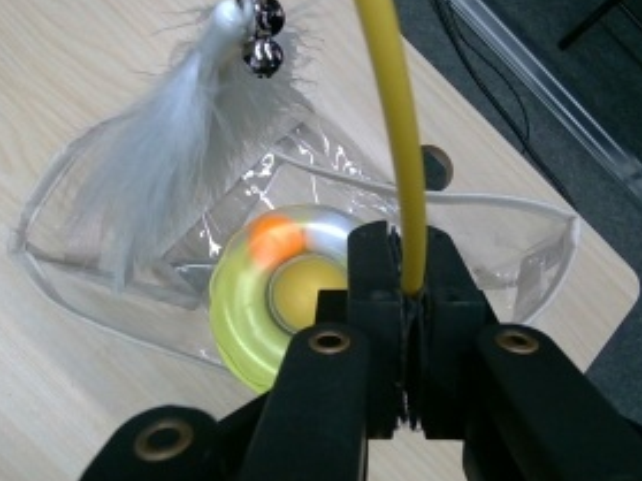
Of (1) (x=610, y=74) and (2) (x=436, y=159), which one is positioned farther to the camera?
(1) (x=610, y=74)

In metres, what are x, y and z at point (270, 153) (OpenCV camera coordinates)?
(-0.046, -0.082, 0.468)

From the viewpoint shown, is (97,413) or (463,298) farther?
(97,413)

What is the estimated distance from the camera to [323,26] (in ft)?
1.609

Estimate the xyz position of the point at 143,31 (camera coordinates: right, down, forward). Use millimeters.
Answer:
(-163, -194, 469)

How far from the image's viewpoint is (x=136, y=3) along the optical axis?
1.547 feet

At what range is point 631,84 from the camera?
1267mm

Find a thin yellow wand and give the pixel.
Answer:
(390, 95)

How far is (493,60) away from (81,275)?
1.166m

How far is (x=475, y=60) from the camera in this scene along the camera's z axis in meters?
1.221

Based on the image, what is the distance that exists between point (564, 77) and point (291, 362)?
1.407 meters

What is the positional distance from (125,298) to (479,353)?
41.0cm

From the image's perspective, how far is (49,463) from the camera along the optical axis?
408 mm

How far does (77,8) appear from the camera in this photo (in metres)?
0.464

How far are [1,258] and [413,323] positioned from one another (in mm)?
440

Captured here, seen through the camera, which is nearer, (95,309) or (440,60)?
(95,309)

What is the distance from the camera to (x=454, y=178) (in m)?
0.492

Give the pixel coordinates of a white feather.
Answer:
(169,157)

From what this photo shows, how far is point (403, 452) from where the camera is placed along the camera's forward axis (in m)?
0.442
